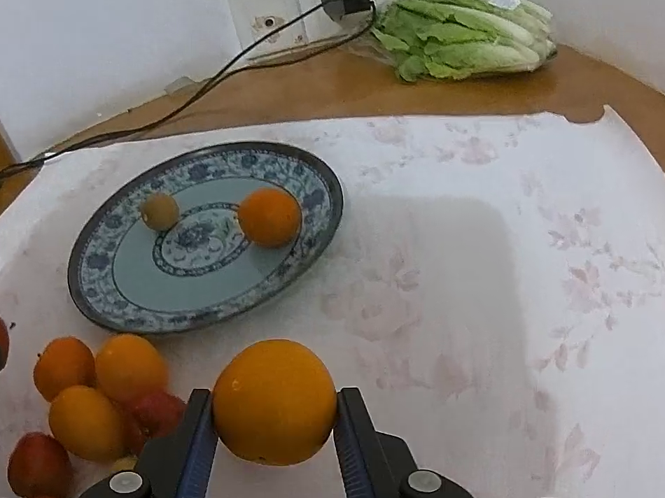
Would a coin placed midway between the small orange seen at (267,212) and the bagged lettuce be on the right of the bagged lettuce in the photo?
no
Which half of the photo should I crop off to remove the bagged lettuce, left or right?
right
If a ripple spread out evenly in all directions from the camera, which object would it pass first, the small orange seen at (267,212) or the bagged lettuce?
the small orange
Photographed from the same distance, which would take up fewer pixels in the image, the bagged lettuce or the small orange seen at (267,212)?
the small orange
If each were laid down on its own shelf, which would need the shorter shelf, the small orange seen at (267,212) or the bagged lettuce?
the small orange
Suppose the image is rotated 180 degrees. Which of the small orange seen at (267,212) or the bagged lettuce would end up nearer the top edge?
the small orange
